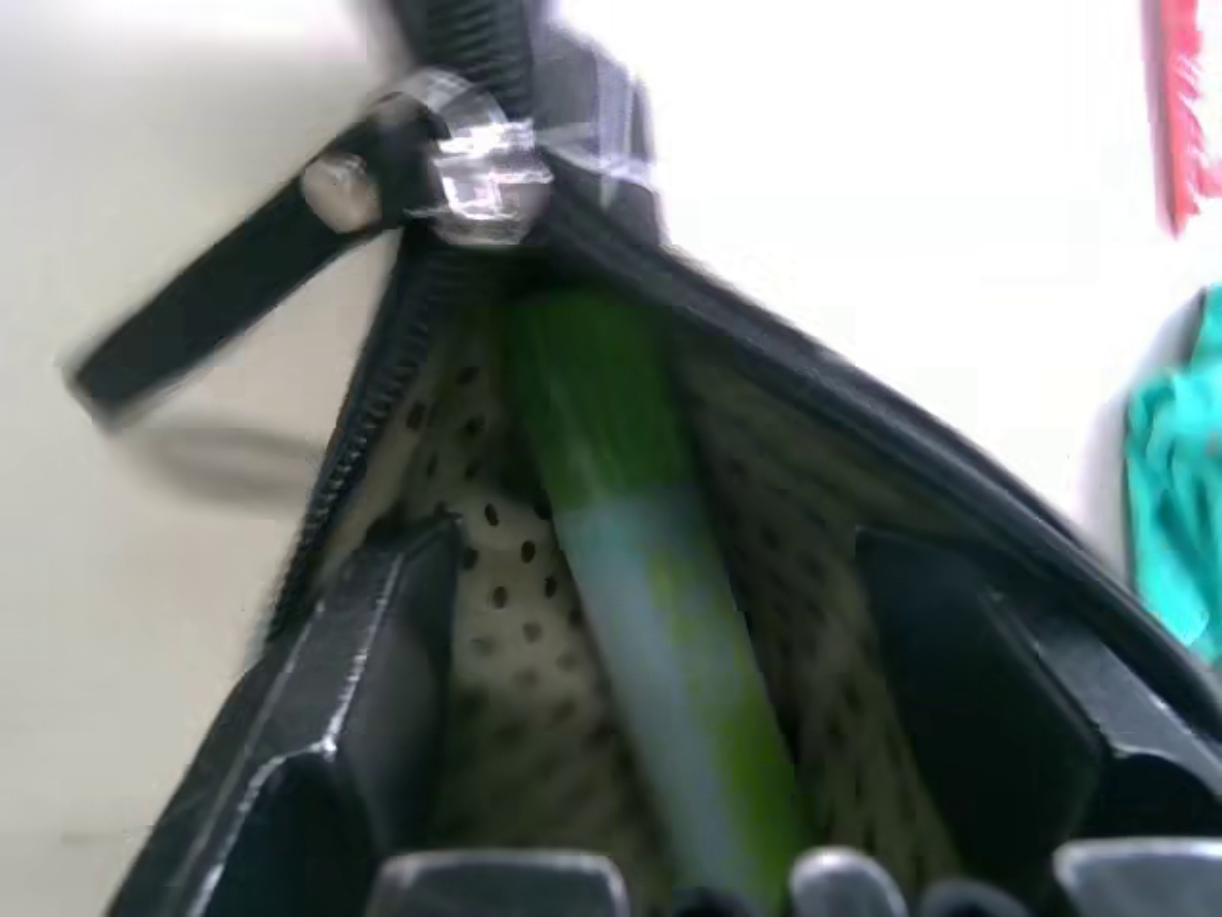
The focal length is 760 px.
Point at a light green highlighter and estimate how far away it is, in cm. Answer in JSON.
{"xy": [587, 371], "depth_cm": 11.2}
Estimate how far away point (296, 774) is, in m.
0.056
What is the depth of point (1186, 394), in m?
0.286
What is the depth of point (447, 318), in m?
0.079
